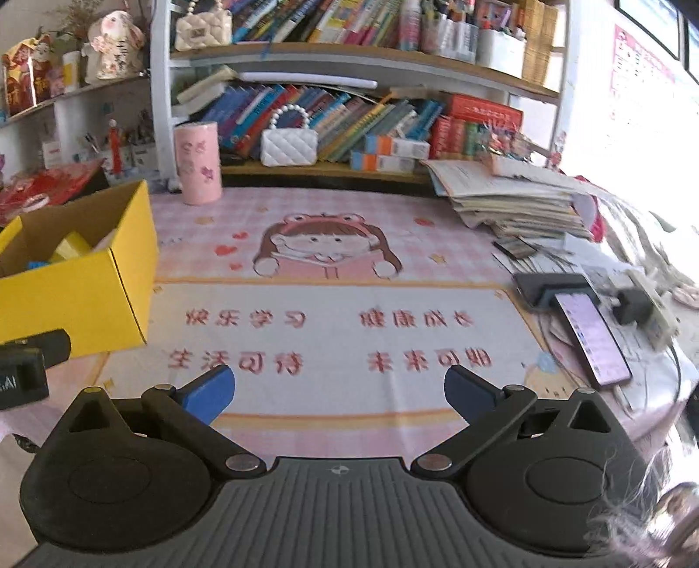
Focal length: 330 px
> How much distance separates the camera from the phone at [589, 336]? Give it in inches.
It's 13.0 in away.
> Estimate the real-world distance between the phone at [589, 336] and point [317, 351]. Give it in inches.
It comes to 13.8 in.
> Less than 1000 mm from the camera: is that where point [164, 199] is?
yes
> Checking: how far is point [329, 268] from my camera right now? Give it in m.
It's 0.448 m away.
